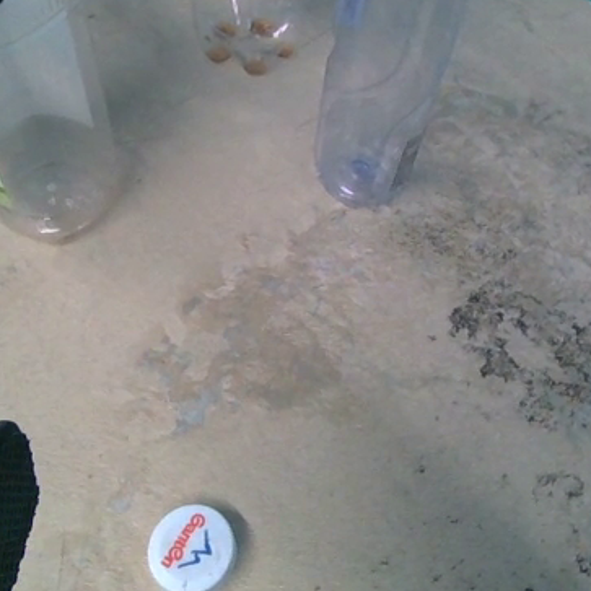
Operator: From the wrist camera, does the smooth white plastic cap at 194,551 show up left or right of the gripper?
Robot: left
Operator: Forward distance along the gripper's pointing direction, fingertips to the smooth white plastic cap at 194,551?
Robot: approximately 8 centimeters
